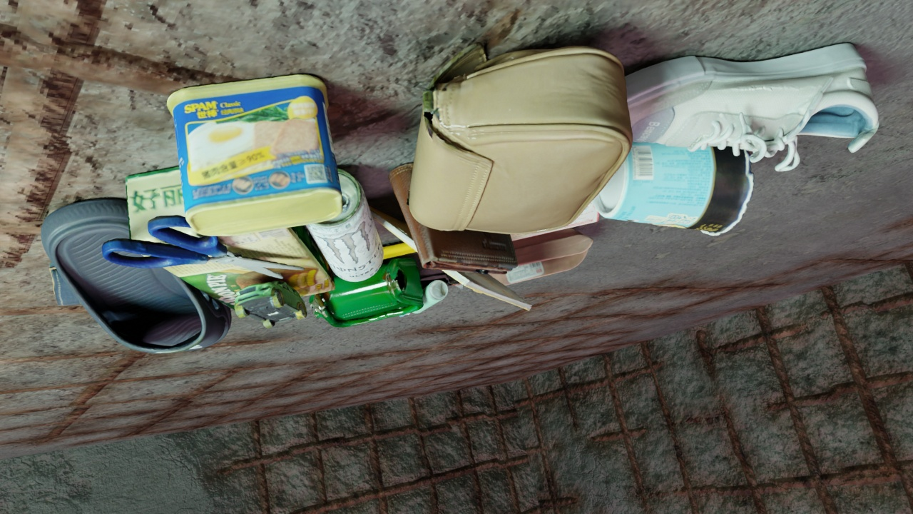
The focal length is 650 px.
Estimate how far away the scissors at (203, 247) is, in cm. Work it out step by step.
Edge pixels: (102, 252), (304, 267)
Actual size across the view ~ 15.7 cm
Size in the image = sqrt((304 - 102)**2 + (267 - 252)**2) = 203 px
Distance = focal length * actual size / size in the image = 650 * 15.7 / 203 = 50.3 cm
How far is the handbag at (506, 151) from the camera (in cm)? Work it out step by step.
Edge pixels: (416, 139), (632, 139)
Actual size across the view ~ 16.1 cm
Size in the image = 632 - 416 = 216 px
Distance = focal length * actual size / size in the image = 650 * 16.1 / 216 = 48.4 cm
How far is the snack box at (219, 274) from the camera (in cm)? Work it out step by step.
Edge pixels: (125, 178), (333, 288)
Actual size across the view ~ 21.6 cm
Size in the image = sqrt((333 - 125)**2 + (288 - 178)**2) = 235 px
Distance = focal length * actual size / size in the image = 650 * 21.6 / 235 = 59.7 cm
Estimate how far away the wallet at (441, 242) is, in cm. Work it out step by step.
Edge pixels: (389, 174), (516, 266)
Actual size across the view ~ 14.4 cm
Size in the image = sqrt((516 - 389)**2 + (266 - 174)**2) = 157 px
Distance = focal length * actual size / size in the image = 650 * 14.4 / 157 = 59.6 cm
